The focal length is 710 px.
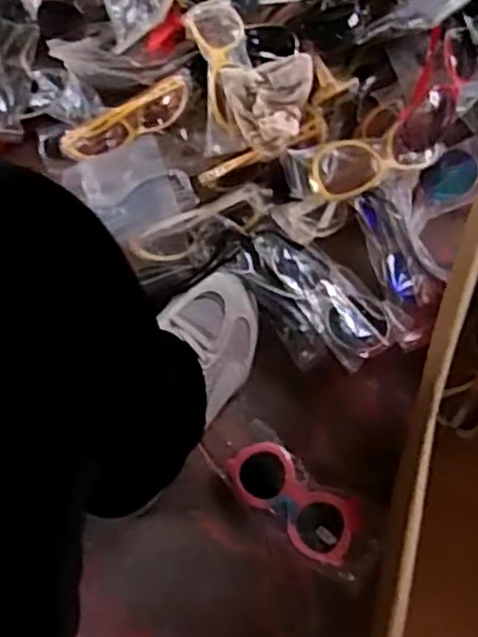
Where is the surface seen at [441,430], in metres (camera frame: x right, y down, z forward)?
(0.183, 0.100, 0.642)

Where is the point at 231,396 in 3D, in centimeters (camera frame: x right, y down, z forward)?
(-0.6, 7.4, 69.0)

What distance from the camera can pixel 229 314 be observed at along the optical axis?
2.251 feet

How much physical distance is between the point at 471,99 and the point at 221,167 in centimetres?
26.4

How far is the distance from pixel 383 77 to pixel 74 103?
32.7 centimetres

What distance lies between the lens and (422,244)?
0.731 metres

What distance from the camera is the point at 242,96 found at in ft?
2.233

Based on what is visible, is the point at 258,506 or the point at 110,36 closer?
the point at 258,506

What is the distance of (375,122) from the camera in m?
0.724

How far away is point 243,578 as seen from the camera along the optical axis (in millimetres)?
668

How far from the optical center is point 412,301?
69.5cm

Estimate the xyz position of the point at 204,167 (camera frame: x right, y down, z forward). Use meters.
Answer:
(-0.036, -0.158, 0.732)

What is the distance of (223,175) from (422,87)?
0.222 m

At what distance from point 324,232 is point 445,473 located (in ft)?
0.853

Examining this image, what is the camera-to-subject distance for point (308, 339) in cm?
68.7

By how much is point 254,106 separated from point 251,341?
232mm

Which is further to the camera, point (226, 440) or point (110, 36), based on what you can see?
point (110, 36)

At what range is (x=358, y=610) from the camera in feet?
2.073

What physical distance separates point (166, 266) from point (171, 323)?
0.067 meters

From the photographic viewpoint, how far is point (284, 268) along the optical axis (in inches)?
27.59

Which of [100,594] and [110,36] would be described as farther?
[110,36]
